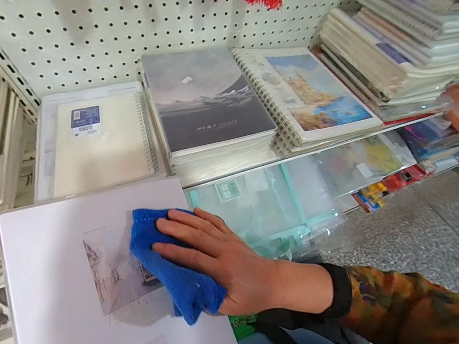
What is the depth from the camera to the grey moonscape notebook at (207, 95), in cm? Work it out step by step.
Opposite edges: (162, 133), (265, 107)
Real size across the view ≈ 19.8 cm
Size in pixels = sqrt((265 - 162)^2 + (133 - 107)^2) = 106 px
Focal length ≈ 230 px
Distance from the camera = focal length * real size / size in pixels = 230 * 19.8 / 106 = 43.0 cm
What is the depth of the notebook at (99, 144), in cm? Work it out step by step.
Opposite edges: (55, 155), (153, 138)
Real size across the view ≈ 17.5 cm
Size in pixels = sqrt((153 - 55)^2 + (155 - 138)^2) = 99 px
Distance from the camera = focal length * real size / size in pixels = 230 * 17.5 / 99 = 40.7 cm
